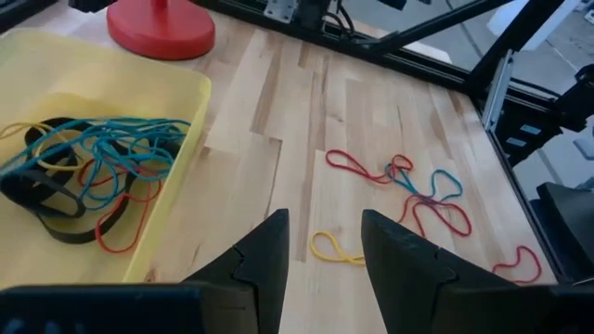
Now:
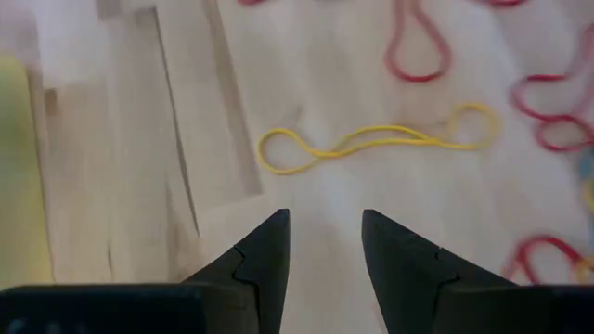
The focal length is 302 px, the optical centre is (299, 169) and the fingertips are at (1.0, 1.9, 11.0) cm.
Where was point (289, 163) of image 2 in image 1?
[325, 253]
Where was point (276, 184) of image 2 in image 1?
[314, 261]
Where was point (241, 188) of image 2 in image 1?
[295, 255]
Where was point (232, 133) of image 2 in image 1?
[299, 222]
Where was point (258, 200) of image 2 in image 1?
[301, 265]
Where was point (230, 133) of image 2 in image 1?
[298, 221]
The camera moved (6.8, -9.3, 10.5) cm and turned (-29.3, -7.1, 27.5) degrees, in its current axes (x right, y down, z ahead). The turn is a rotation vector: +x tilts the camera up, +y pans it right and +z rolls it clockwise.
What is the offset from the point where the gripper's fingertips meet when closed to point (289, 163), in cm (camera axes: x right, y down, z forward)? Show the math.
In image 1: (325, 253)
Lens distortion: small
Without the rotation = (325, 253) rotated by (29.3, 7.1, -27.5) degrees = (362, 69)
Parallax in y = 69 - 163 = -94 px
Pixels from centre = 69 - 169 = -100 px
Depth = (focal length * move down - pixels from centre * move ahead) / parallax = (302 * (-9.3) - (-100) * 10.5) / (-94) = (-2808.6 - (-1050)) / (-94) = -1758.6 / (-94) = 18.7 cm
Right of the camera = (x - centre x) * depth / focal length = (289 - 299) * 18.7 / 302 = -0.6 cm
Down from the camera = (y - centre y) * depth / focal length = (163 - 169) * 18.7 / 302 = -0.4 cm
Offset = (right, down, depth) - fingertips = (-0.6, -0.4, 18.7) - (1.0, 1.9, 11.0) = (-1.6, -2.3, 7.7) cm
If I closed now, would that point be between the fingertips? no
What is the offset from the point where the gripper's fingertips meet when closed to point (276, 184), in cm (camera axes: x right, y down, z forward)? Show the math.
In image 1: (314, 261)
Lens distortion: small
Without the rotation = (314, 261) rotated by (29.3, 7.1, -27.5) degrees = (355, 82)
Parallax in y = 82 - 184 = -102 px
Pixels from centre = 82 - 169 = -87 px
Depth = (focal length * move down - pixels from centre * move ahead) / parallax = (302 * (-9.3) - (-87) * 10.5) / (-102) = (-2808.6 - (-913.5)) / (-102) = -1895.1 / (-102) = 18.6 cm
Right of the camera = (x - centre x) * depth / focal length = (276 - 299) * 18.6 / 302 = -1.4 cm
Down from the camera = (y - centre y) * depth / focal length = (184 - 169) * 18.6 / 302 = 0.9 cm
Offset = (right, down, depth) - fingertips = (-1.4, 0.9, 18.6) - (1.0, 1.9, 11.0) = (-2.4, -1.0, 7.6) cm
If I closed now, would that point be between the fingertips? no
